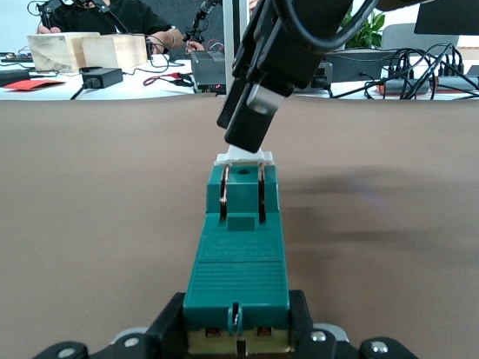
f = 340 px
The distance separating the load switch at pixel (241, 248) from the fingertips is 1.2 inches.
